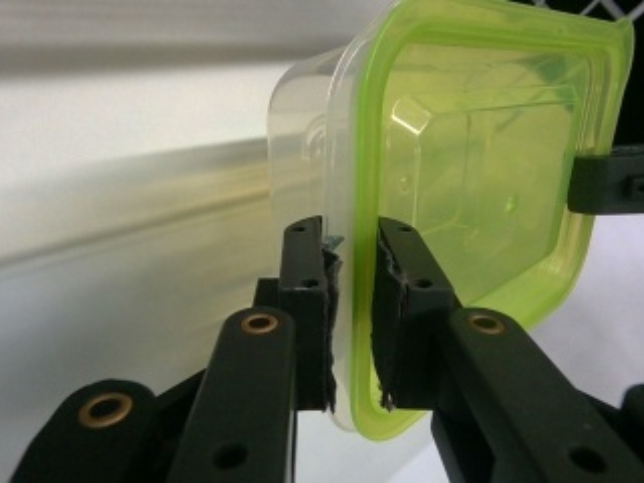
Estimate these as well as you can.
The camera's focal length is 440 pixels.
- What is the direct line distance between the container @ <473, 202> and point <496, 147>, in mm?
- 24 mm.
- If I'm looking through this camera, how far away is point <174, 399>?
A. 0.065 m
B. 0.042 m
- A
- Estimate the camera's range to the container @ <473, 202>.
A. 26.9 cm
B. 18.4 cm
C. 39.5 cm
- B
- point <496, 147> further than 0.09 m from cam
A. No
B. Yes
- B
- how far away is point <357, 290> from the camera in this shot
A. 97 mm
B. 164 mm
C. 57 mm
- A
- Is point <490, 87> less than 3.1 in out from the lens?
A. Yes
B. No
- B
